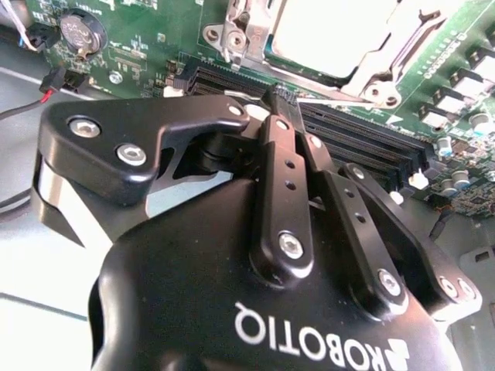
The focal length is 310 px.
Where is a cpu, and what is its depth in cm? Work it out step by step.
Position in the image: (325, 32)
Endpoints: (273, 39), (384, 39)
Span in pixels = 384 - 273 = 111 px
True span ≈ 4.5 cm
Distance from the camera = focal length · true span / span in pixels = 310 · 4.5 / 111 = 12.6 cm
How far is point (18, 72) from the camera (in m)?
0.185
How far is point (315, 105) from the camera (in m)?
0.164
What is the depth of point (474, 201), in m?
0.197
